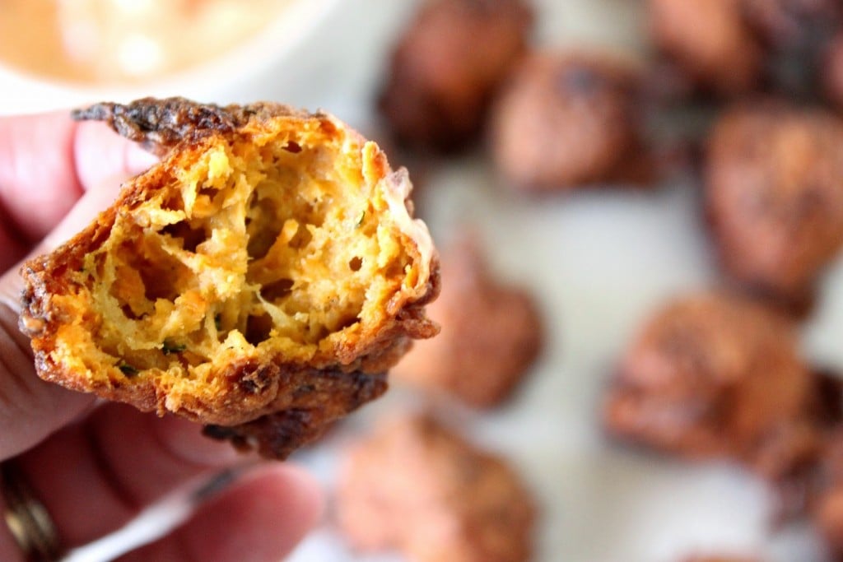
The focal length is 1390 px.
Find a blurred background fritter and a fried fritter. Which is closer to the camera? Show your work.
Blurred background fritter: at (714, 385), depth ≈ 31.0 cm
Fried fritter: at (239, 274), depth ≈ 20.2 cm
Compare the depths: 20.2 < 31.0
Closer to the camera: fried fritter
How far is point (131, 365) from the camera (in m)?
0.198
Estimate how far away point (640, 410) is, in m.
0.318
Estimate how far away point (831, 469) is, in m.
0.319
